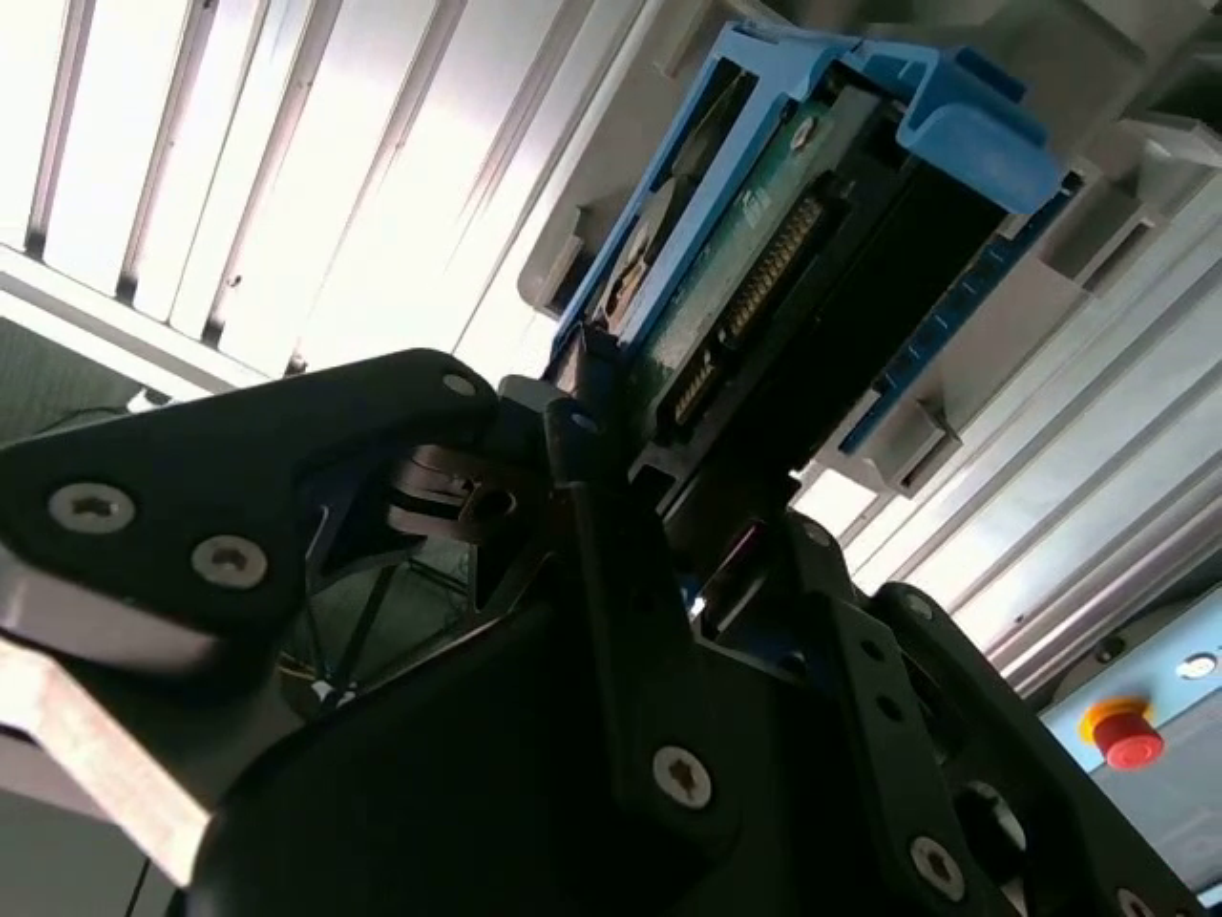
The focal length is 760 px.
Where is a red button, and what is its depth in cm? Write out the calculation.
Location: (1131, 744)
Edge pixels: (1104, 757), (1150, 726)
Size in the image = sqrt((1150 - 1104)^2 + (757 - 726)^2) = 55 px
Physical size ≈ 2.7 cm
Distance = focal length * physical size / size in the image = 760 * 2.7 / 55 = 37.3 cm
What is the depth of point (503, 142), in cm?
30.2
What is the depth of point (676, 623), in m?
0.083
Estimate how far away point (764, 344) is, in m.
0.112
